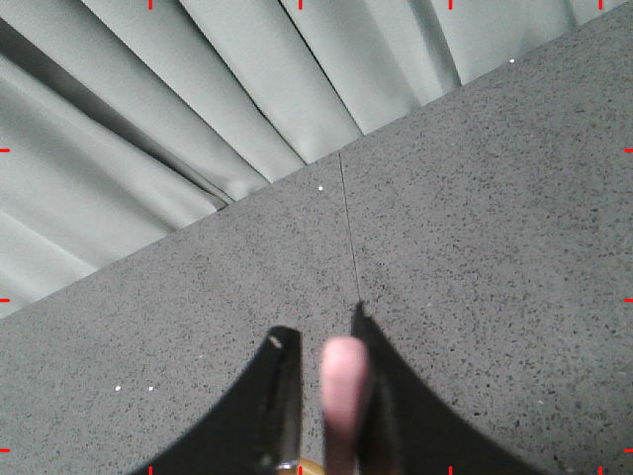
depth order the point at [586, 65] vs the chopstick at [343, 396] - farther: the point at [586, 65]
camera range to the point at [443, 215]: 38.6 centimeters
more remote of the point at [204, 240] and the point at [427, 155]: the point at [204, 240]
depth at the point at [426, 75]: 47.5 centimeters
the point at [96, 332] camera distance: 53.9 centimeters
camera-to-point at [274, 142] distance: 51.5 centimeters
